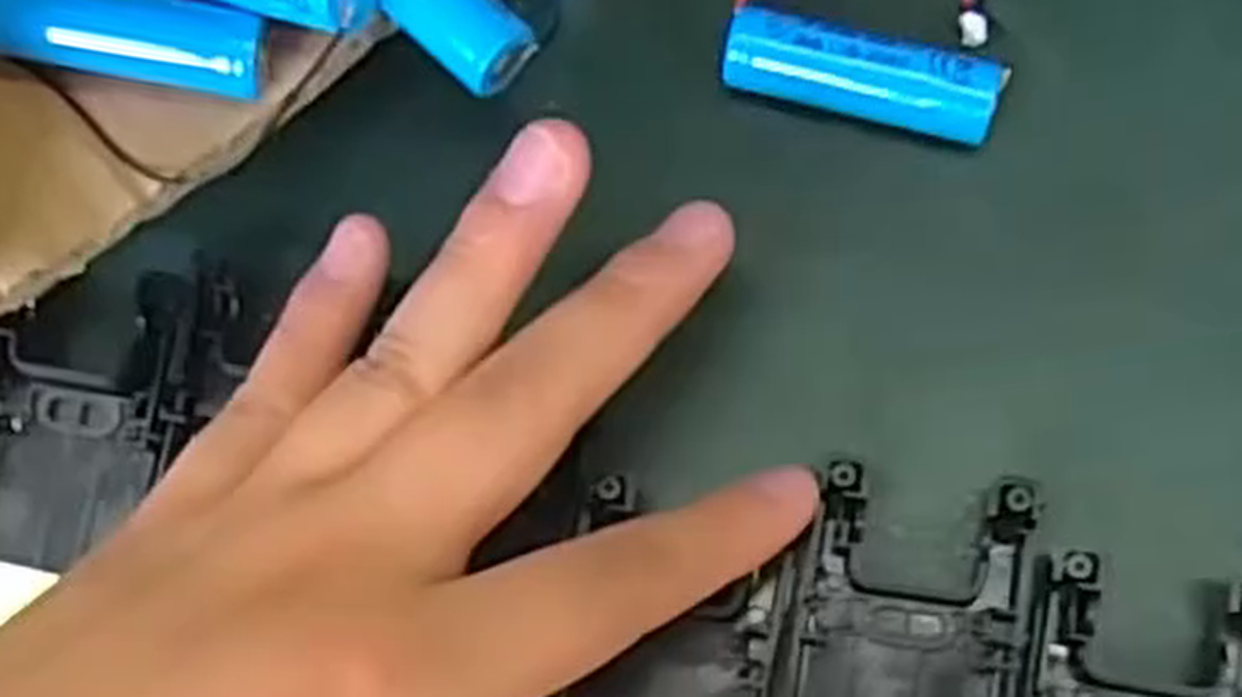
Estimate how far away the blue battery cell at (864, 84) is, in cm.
24.0
